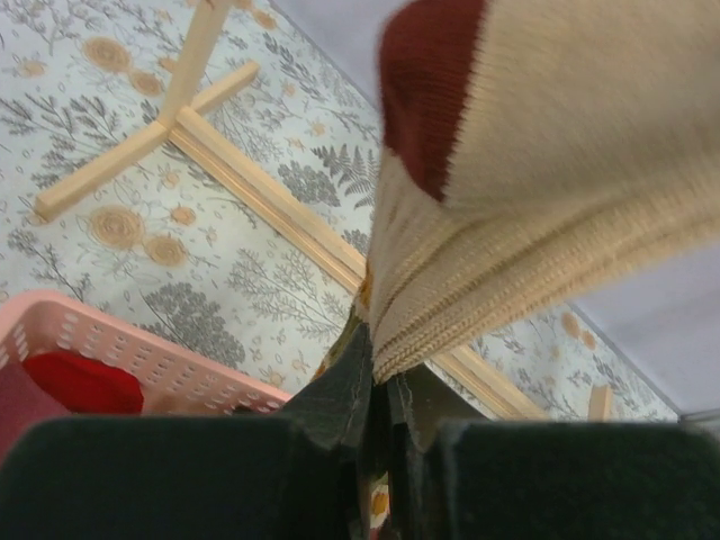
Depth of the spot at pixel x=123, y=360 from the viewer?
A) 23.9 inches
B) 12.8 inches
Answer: B) 12.8 inches
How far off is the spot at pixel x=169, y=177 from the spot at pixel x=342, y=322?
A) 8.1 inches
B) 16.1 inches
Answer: A) 8.1 inches
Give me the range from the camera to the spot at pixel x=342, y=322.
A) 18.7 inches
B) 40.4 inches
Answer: A) 18.7 inches
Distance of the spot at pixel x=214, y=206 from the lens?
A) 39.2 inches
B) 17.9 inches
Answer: B) 17.9 inches
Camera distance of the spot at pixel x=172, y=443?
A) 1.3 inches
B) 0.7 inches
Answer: A) 1.3 inches
